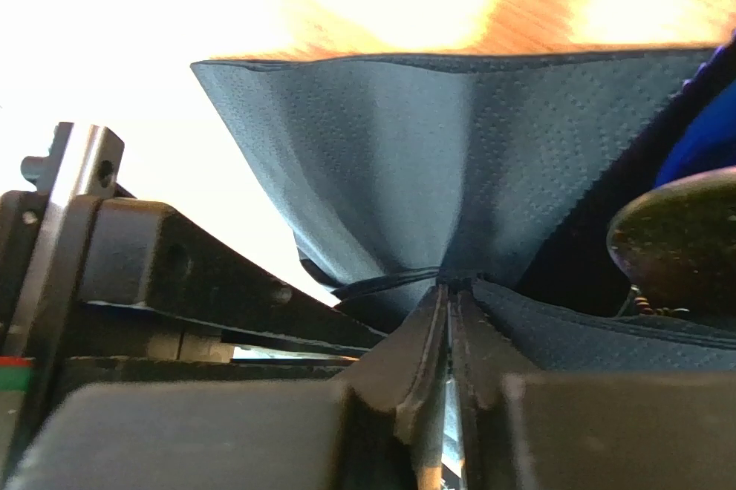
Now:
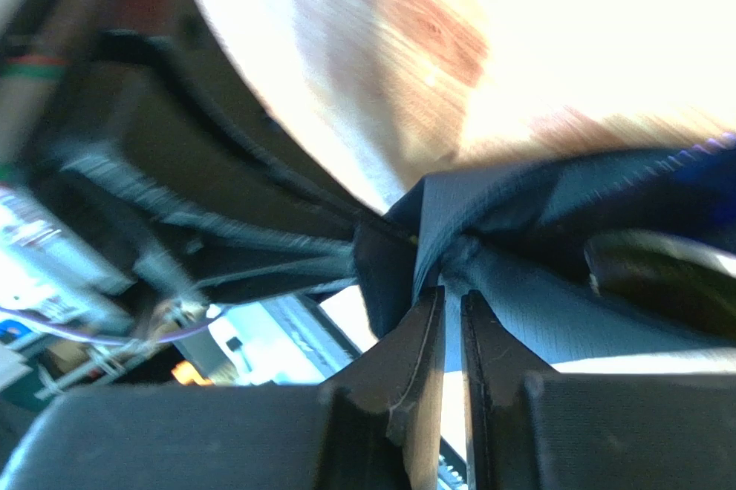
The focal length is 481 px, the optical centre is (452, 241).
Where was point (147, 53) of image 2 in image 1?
moved
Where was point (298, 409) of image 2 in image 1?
on the gripper
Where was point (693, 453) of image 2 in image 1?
on the gripper
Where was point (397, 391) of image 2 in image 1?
on the gripper
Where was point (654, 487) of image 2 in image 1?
on the gripper
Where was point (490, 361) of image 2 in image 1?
on the gripper
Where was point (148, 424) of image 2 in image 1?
on the gripper
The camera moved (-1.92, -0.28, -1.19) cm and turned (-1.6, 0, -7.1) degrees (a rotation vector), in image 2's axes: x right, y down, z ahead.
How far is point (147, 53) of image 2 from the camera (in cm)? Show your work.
Match in image 1: it moved, so can't triangulate
Estimated depth ~ 10.0 cm
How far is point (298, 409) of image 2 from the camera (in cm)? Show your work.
Match in image 1: it moves with the camera, so can't triangulate
Estimated depth ~ 3.3 cm
